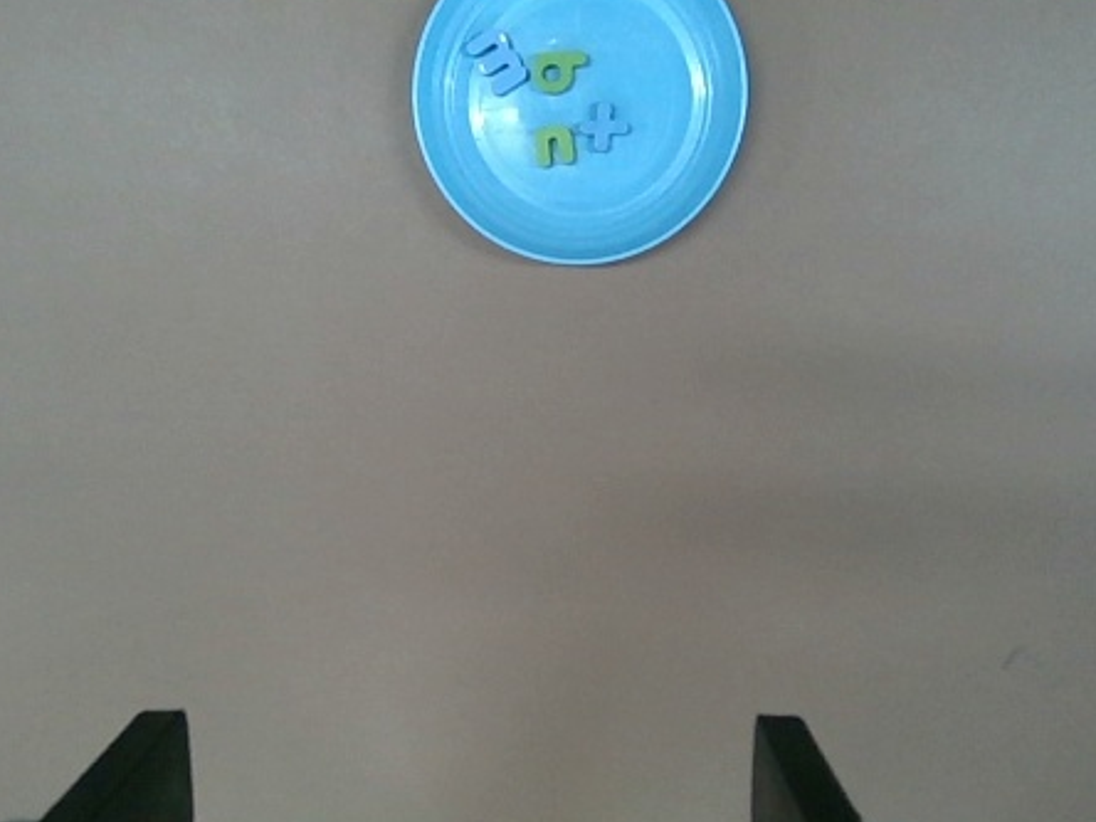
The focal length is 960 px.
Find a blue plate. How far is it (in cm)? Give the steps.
Position in the image: (581, 75)
Edge pixels: (413, 91), (746, 91)
Size in the image = 746 - 413 = 333 px
True size ~ 19.9 cm
Depth = focal length * true size / size in the image = 960 * 19.9 / 333 = 57.4 cm
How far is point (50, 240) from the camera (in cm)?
61.9
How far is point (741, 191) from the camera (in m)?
0.602
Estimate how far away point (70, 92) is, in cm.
60.0
